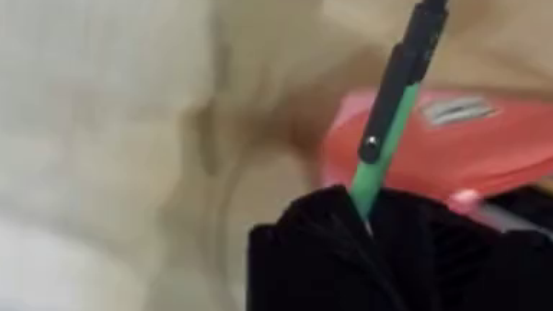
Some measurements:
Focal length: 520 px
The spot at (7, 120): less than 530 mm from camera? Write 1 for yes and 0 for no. 1
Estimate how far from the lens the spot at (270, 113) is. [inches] About 12.2 in from the camera.
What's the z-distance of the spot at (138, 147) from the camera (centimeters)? Around 29.8 cm.
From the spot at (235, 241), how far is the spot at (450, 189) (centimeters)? That's roughly 14.0 cm.
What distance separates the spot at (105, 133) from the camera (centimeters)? That's 29.1 cm.
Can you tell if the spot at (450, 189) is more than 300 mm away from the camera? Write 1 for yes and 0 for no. 0
